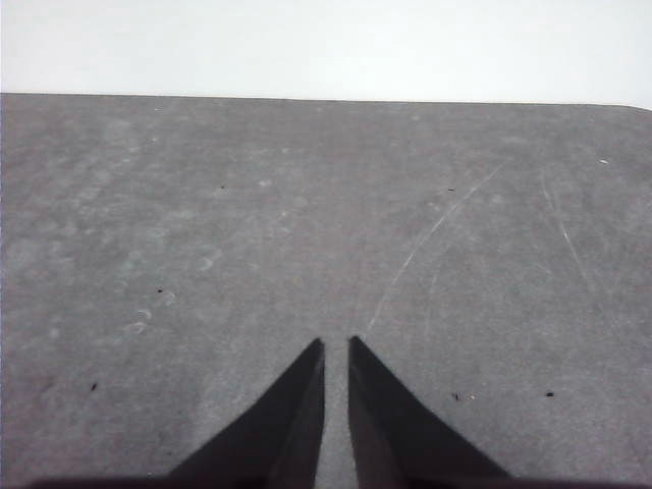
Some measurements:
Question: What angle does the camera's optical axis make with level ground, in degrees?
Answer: around 34 deg

